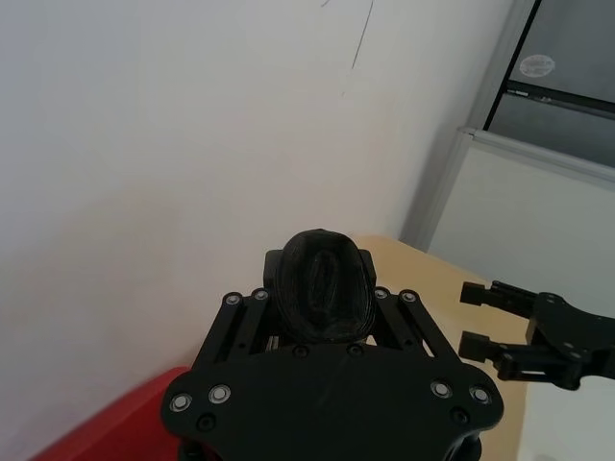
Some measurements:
Report the depth value at the spot at pixel (189, 163).
0.249 metres
Tell me how far into the scene the spot at pixel (332, 180) sits, measured from the camera.
0.440 metres
Depth comparison between the spot at pixel (129, 72) and the spot at pixel (414, 33): which is farther?
the spot at pixel (414, 33)
What's the distance to the spot at pixel (408, 342) from the camera position?
0.132 metres
